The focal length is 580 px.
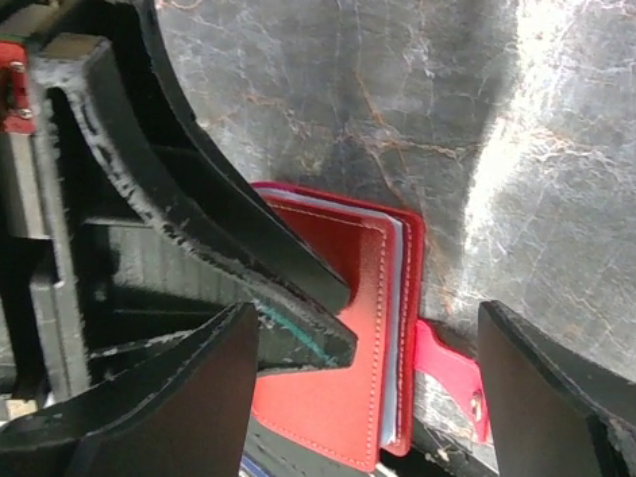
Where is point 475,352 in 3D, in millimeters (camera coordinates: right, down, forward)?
(57, 41, 204)

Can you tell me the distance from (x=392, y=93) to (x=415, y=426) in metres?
0.134

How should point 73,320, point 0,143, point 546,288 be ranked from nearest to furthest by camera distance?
point 0,143 < point 73,320 < point 546,288

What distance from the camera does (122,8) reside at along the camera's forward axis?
0.155 metres

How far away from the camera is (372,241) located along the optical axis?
0.205m

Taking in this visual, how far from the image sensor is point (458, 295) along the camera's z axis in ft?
0.661

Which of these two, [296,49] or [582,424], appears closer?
[582,424]

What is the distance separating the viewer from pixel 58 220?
0.443ft

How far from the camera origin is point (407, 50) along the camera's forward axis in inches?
7.44

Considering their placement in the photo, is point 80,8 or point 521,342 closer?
point 521,342

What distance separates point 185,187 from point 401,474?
15.3 centimetres

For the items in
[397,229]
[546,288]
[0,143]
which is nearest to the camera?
[0,143]

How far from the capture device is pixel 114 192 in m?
0.143

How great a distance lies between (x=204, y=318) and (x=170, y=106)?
0.200 ft

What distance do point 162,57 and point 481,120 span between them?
0.317ft

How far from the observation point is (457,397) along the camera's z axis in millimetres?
213

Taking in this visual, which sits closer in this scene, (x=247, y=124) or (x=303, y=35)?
(x=303, y=35)

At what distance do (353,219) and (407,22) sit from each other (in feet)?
0.224

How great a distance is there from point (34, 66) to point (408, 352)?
0.154 m

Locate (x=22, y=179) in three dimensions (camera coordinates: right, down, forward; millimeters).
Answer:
(-63, -13, 132)

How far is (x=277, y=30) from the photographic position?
22.2cm

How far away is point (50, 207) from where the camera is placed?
13.4 centimetres

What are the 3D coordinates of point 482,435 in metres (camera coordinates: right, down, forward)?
(0.061, 0.073, 0.210)
